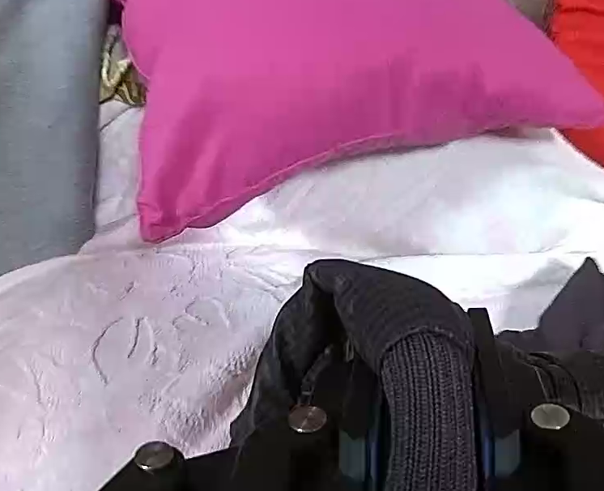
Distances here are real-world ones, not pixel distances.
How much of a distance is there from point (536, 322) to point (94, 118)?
0.393 metres

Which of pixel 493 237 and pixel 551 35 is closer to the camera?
pixel 493 237

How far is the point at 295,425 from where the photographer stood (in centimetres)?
7.9

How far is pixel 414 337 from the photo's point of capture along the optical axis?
0.297 ft

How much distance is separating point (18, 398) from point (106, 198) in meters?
0.194

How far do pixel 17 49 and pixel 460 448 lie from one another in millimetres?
435

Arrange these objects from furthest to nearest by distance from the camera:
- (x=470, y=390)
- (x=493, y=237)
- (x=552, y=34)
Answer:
(x=552, y=34) → (x=493, y=237) → (x=470, y=390)

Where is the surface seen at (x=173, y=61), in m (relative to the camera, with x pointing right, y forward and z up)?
(-0.083, 0.284, 0.109)

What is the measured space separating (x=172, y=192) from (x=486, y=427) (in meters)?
0.242

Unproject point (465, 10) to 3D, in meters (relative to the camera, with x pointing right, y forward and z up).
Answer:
(0.116, 0.326, 0.175)

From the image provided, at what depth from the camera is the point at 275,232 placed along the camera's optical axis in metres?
0.417

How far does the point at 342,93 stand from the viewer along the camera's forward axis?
0.934ft

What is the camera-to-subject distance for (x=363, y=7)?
29.4 centimetres

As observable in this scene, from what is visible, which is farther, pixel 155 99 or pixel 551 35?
pixel 551 35

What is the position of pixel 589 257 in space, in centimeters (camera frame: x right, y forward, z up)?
(24.0, 37.1, -1.4)

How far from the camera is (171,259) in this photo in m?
0.388

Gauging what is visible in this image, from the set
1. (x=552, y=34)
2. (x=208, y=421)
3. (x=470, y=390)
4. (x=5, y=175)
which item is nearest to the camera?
(x=470, y=390)

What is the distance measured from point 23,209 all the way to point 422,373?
0.361 m

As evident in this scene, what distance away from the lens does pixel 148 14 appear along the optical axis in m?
0.314

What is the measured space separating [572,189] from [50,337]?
1.545 ft

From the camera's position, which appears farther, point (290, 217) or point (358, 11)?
point (290, 217)

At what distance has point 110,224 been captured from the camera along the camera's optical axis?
400mm

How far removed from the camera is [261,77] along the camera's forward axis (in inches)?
10.89
